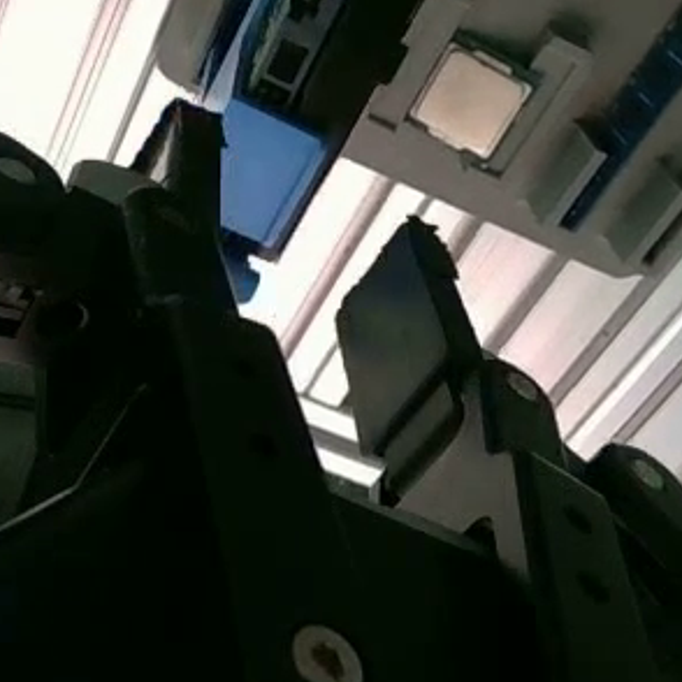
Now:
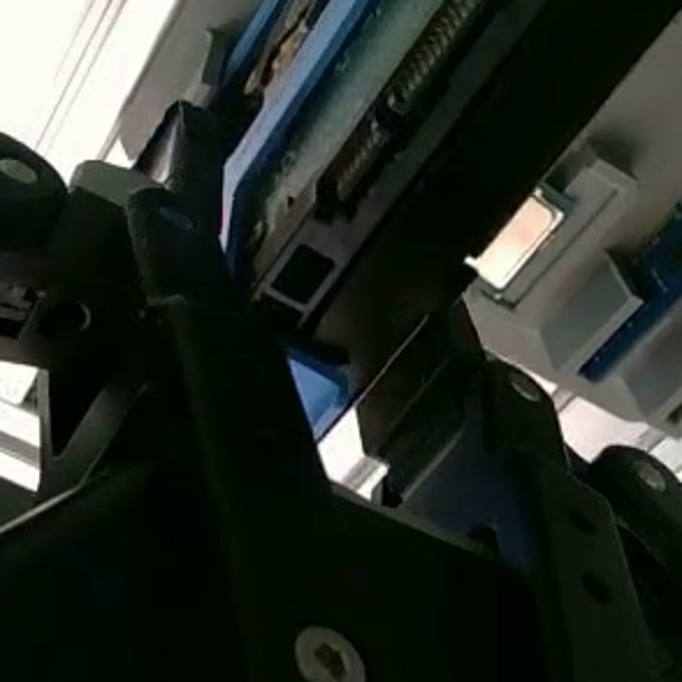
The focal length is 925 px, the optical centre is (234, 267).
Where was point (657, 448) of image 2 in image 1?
[648, 303]
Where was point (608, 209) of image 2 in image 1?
[570, 81]
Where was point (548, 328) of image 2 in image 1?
[533, 195]
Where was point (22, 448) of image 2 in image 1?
hidden
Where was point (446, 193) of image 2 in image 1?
out of view
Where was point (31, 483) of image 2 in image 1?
hidden
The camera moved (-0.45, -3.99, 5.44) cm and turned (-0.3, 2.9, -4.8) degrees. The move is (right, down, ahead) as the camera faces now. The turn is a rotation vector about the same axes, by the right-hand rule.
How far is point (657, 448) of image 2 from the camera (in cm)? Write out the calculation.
In image 1: (648, 303)
Lens distortion: small
Without the rotation = (648, 303) rotated by (0.3, -2.9, 4.8) degrees = (589, 329)
Shift in y = 329 − 448 = -119 px
Pixels from centre = 329 − 267 = 62 px
Depth = (focal length × move down − pixels from centre × move ahead) / shift = (925 × (-3.99) − 62 × 5.44) / (-119) = (-3690.75 − 337.28) / (-119) = -4028.03 / (-119) = 33.8 cm
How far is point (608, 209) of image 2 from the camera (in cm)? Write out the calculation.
In image 1: (570, 81)
Lens distortion: small
Without the rotation = (570, 81) rotated by (0.3, -2.9, 4.8) degrees = (533, 106)
Shift in y = 106 − 209 = -103 px
Pixels from centre = 106 − 267 = -161 px
Depth = (focal length × move down − pixels from centre × move ahead) / shift = (925 × (-3.99) − (-161) × 5.44) / (-103) = (-3690.75 − (-875.84)) / (-103) = -2814.91 / (-103) = 27.3 cm
